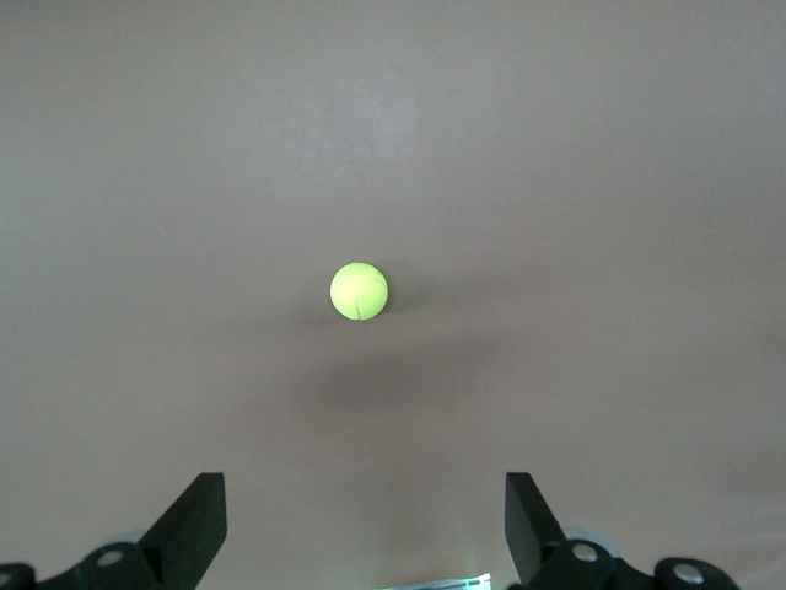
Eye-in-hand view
1. width check, the ball at 359,291 vs 8 centimeters: is it wider
No
2. Depth reading at the ball at 359,291 (centimeters)? Leave out the unit.
52.9
